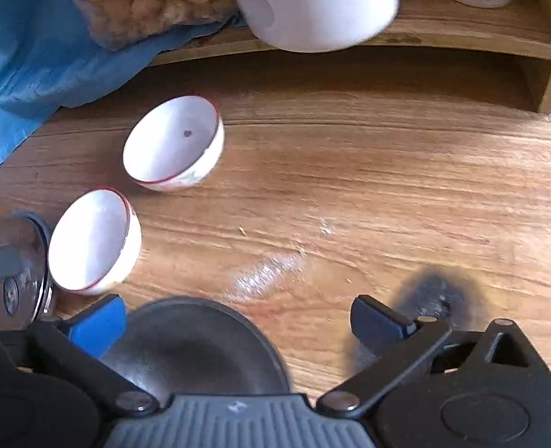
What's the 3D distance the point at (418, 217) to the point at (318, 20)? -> around 0.135 m
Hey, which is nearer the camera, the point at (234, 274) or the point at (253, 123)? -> the point at (234, 274)
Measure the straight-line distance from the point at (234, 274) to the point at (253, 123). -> around 0.131 m
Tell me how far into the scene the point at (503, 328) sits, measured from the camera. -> around 0.083 m
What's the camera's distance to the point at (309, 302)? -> around 0.212 m
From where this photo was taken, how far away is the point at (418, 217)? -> around 0.215 m
